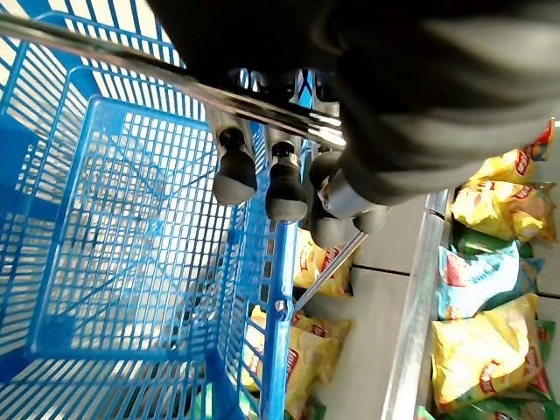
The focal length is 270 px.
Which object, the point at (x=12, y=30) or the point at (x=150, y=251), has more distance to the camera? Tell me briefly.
The point at (x=150, y=251) is more distant.

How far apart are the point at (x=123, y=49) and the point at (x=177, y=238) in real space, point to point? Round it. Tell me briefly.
About 0.31 metres apart.

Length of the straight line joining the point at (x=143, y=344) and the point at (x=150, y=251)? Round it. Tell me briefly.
It comes to 0.12 metres.

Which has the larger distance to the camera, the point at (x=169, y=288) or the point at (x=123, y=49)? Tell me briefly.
That would be the point at (x=169, y=288).

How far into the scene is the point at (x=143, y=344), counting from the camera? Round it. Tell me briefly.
About 0.35 metres from the camera.

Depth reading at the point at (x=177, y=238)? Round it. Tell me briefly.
About 0.38 metres.

